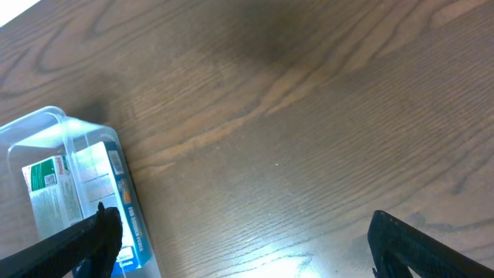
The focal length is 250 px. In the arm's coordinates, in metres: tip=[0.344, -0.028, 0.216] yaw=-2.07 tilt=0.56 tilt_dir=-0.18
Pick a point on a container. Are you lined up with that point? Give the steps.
Container: at (45, 134)
Where the gripper would land: (280, 183)
Error right in the picture ≈ -0.303 m
Error up in the picture ≈ 0.061 m
Picture right, in the arm's axes = (cos(yaw), sin(yaw)) = (cos(-2.07), sin(-2.07)) = (-0.479, -0.878)
Picture up, in the arm's axes = (-sin(yaw), cos(yaw)) = (0.878, -0.479)
Move = error right · picture right + error up · picture up = -0.303 · (-0.479, -0.878) + 0.061 · (0.878, -0.479) = (0.199, 0.237) m
New position = tip + move = (0.344, -0.028) + (0.199, 0.237) = (0.543, 0.209) m
Length of the move = √(0.199² + 0.237²) = 0.309 m
Lined up (within 0.02 m)? 0.309 ≥ 0.02, so no
